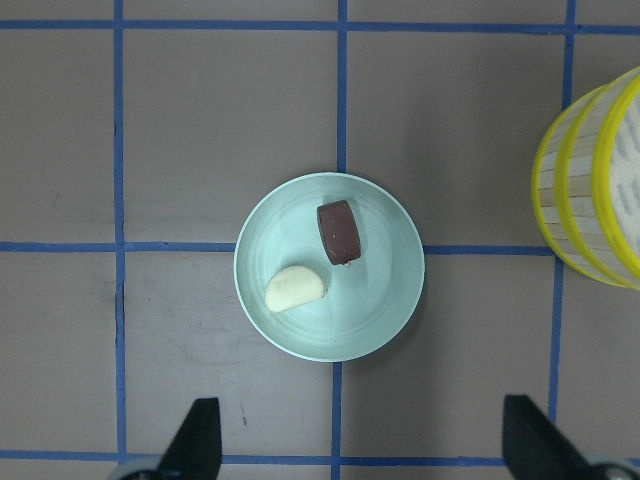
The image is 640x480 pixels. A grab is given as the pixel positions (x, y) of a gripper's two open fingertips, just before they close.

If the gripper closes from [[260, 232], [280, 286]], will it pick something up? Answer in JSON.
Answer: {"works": false, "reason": "finger_hits_object"}

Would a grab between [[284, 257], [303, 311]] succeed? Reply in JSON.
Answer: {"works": true}

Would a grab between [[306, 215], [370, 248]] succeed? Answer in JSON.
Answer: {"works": true}

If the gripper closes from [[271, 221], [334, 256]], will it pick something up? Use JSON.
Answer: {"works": false, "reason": "finger_hits_object"}

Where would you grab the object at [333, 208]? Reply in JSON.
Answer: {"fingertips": [[313, 237], [365, 226]]}

